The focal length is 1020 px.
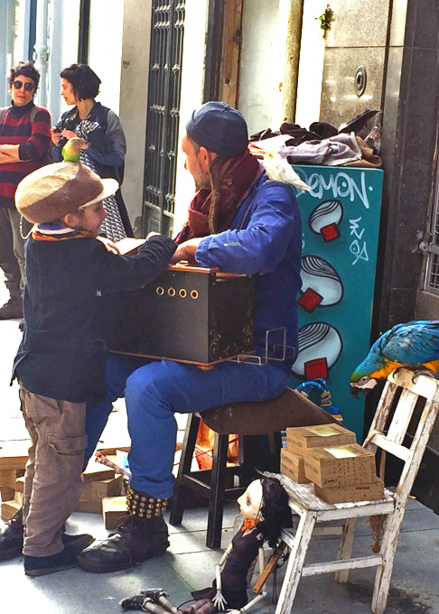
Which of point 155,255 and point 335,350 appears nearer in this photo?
point 155,255

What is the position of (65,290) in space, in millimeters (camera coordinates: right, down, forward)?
(-565, -61, 3738)

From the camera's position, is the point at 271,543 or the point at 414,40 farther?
the point at 414,40

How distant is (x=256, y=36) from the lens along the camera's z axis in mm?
8016

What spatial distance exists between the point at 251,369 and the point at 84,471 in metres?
0.98

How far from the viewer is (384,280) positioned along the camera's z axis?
489 centimetres

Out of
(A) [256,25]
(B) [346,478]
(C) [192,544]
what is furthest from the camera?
(A) [256,25]

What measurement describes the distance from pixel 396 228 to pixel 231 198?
1051 millimetres

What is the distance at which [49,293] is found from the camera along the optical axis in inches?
147

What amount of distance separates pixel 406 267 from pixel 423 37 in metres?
1.07

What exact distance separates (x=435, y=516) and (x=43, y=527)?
183 cm

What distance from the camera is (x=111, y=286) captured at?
3.78 m

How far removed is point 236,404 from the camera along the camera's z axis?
4.04 metres

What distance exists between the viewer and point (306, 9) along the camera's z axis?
6.09m

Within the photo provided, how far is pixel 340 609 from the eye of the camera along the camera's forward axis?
372 centimetres

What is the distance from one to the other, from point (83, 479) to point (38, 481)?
1.84ft

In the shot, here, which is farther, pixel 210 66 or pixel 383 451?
pixel 210 66

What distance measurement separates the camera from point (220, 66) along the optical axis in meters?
8.26

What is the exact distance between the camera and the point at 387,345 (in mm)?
4086

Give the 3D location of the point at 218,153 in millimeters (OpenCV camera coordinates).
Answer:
(-5, -617, 4082)

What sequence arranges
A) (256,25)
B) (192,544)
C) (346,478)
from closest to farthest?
(346,478)
(192,544)
(256,25)

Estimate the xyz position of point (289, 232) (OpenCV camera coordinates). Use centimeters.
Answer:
(27, -29, 396)

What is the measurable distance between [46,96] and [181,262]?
10727 millimetres
